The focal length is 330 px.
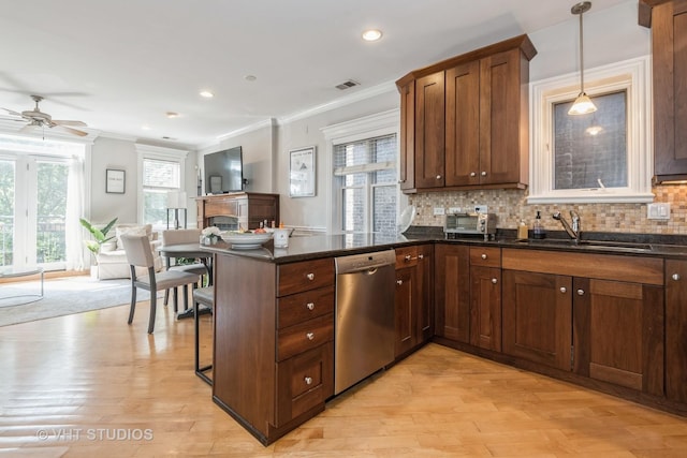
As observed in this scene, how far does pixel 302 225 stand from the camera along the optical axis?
5.06 m

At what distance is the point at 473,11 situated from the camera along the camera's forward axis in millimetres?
2506

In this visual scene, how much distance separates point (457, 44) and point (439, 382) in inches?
112

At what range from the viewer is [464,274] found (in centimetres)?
264

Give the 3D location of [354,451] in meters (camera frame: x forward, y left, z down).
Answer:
(1.55, -0.05, 1.05)

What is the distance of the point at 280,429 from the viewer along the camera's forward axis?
1625mm

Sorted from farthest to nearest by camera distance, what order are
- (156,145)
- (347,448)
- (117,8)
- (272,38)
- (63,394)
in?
1. (156,145)
2. (272,38)
3. (117,8)
4. (63,394)
5. (347,448)

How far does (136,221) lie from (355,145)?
5.16 metres

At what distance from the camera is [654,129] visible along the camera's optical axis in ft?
6.86

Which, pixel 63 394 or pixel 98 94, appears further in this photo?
pixel 98 94

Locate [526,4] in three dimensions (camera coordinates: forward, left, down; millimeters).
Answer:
(2434, -1355, -1661)

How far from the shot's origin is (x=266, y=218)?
5277 mm

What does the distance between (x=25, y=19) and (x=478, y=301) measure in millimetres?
4225

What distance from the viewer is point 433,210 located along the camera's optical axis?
3.48 m

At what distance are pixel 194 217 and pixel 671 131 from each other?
781 cm

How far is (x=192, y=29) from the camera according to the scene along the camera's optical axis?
2.78 meters

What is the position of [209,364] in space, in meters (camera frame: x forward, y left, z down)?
(2.52, 1.03, 1.04)

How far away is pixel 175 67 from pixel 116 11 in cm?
99

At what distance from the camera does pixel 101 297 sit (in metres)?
4.43

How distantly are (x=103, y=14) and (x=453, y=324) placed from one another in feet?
12.2

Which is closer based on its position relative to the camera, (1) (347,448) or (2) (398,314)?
(1) (347,448)

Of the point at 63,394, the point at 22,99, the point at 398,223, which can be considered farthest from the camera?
the point at 22,99

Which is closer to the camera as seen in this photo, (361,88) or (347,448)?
(347,448)
